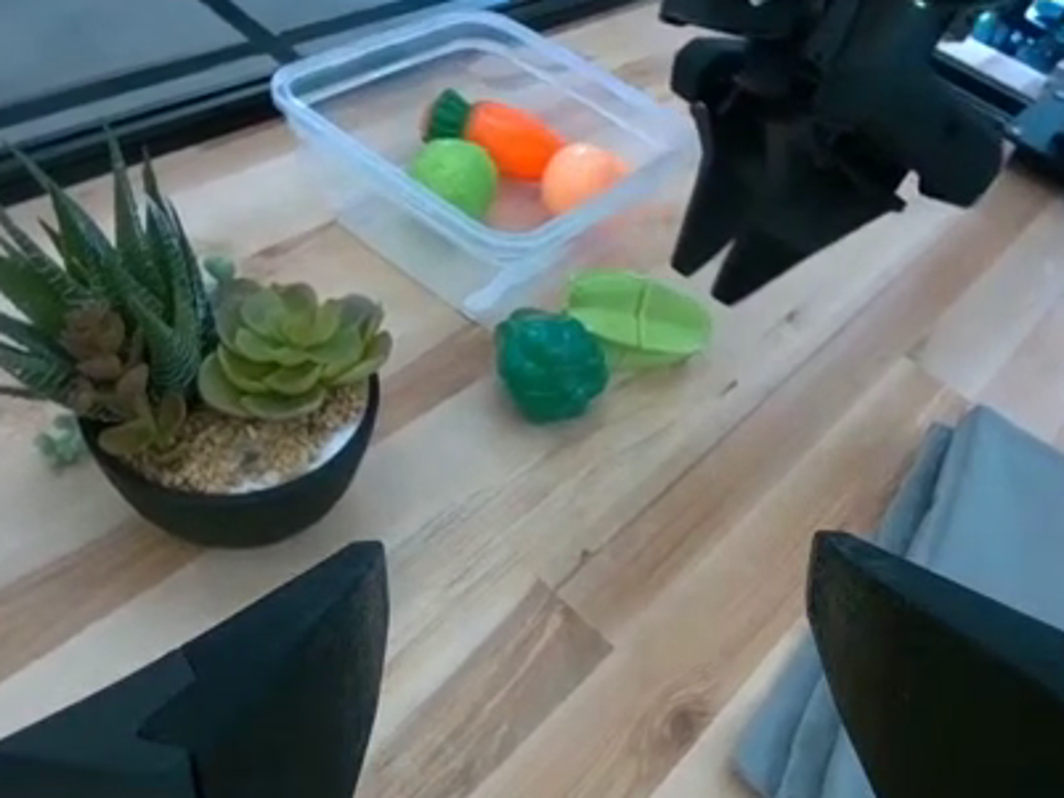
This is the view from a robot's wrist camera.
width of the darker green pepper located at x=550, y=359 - 5.2cm.
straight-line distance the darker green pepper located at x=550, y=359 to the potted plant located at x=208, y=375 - 14.7cm.
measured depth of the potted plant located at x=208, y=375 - 28.3cm.
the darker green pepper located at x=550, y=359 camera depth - 37.2cm.
